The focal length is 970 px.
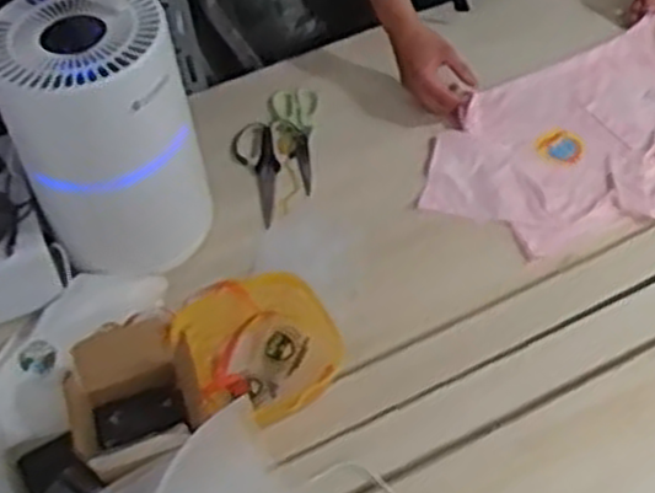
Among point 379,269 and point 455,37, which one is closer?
point 379,269

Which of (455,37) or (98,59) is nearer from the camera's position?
(98,59)

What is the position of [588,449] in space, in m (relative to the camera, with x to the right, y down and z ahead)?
(0.274, 0.214, 1.018)

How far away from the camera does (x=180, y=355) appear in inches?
42.17

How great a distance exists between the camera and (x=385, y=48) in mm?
1492

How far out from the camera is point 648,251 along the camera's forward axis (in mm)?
1176

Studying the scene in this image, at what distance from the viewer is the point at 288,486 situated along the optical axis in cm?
102.1

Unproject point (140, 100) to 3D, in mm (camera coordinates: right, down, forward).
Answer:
(-192, -151, 1016)

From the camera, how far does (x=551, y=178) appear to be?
1.25 meters

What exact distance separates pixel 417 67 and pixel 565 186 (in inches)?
10.51

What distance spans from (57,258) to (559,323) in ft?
1.99

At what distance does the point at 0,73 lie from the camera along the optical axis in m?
1.02

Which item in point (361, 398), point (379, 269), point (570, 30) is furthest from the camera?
point (570, 30)

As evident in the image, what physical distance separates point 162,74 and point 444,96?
458mm

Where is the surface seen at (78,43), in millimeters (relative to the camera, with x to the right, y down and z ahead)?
(-256, -209, 1015)

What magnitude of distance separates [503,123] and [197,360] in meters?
0.53

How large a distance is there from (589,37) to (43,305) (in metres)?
0.87

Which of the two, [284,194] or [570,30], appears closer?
[284,194]

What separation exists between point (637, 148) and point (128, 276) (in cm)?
67.7

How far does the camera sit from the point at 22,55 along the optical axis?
1.04 metres

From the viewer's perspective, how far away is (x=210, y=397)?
1013 millimetres

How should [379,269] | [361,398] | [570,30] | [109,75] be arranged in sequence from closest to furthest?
1. [109,75]
2. [361,398]
3. [379,269]
4. [570,30]

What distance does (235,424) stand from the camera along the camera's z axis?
1053 millimetres
